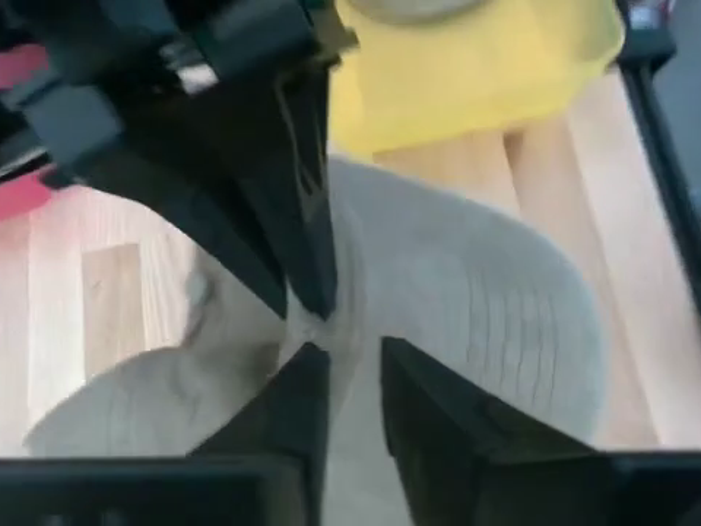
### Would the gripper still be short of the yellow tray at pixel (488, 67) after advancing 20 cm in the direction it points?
Yes

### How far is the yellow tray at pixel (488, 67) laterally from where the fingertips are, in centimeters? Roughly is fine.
Right: 13 cm

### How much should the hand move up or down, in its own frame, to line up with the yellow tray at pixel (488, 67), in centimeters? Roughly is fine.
Up: 8 cm

